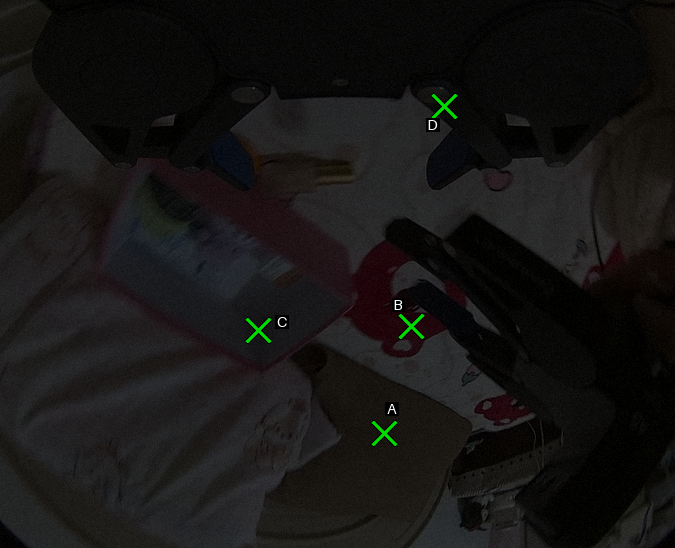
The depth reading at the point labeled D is 6 cm.
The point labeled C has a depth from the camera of 49 cm.
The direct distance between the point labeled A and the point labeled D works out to 68 cm.
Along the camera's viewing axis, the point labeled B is 54 cm out.
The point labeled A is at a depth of 59 cm.
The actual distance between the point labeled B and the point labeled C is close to 26 cm.
